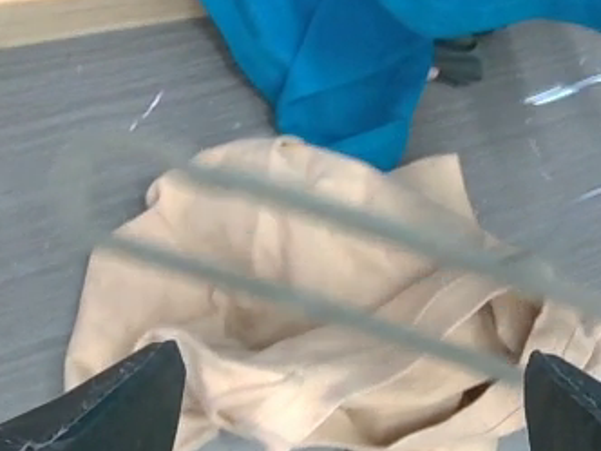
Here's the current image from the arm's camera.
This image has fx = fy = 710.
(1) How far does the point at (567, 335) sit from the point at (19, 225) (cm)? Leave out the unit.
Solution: 35.8
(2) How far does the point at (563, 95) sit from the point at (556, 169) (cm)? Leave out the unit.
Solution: 7.2
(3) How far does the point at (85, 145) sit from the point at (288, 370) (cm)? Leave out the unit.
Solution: 24.5
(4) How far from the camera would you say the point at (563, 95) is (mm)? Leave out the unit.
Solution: 619
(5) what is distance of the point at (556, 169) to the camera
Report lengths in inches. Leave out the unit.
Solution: 23.5
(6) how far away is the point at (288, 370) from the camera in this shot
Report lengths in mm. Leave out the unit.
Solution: 362
